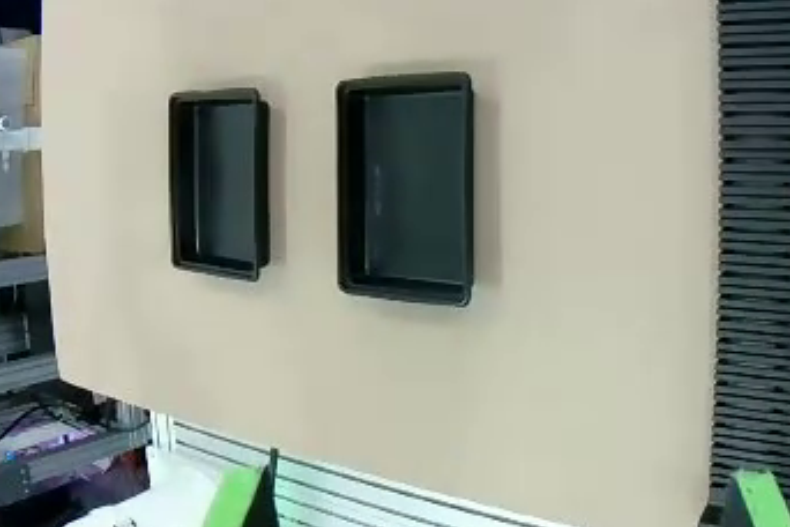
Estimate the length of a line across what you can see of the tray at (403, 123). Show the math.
True size: about 18.8 cm
Edges: (405, 77), (405, 299)
Size in the image = 299 - 77 = 222 px
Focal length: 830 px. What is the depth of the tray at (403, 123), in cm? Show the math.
Distance = focal length * true size / size in the image = 830 * 18.8 / 222 = 70.3 cm
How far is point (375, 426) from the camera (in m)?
0.778
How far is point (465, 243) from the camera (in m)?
0.663
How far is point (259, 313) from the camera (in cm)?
84.3
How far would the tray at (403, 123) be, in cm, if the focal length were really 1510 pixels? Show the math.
Distance = focal length * true size / size in the image = 1510 * 18.8 / 222 = 127.9 cm
